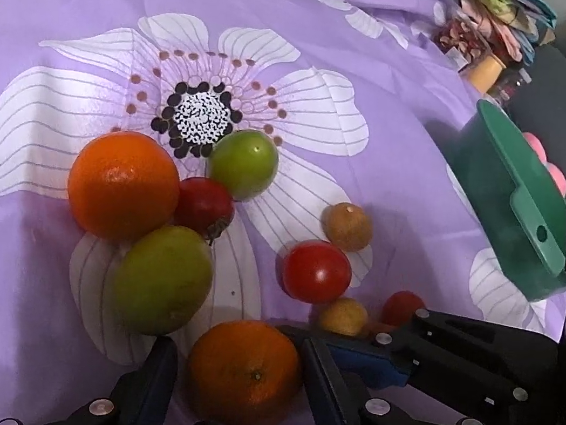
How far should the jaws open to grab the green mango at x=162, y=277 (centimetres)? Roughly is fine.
4

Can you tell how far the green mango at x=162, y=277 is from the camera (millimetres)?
108

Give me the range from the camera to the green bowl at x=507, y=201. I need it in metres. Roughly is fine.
0.17

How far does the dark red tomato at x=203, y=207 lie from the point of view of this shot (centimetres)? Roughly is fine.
14

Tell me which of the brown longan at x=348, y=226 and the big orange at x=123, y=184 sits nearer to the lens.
big orange

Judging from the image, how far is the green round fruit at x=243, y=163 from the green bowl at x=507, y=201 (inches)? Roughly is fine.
7

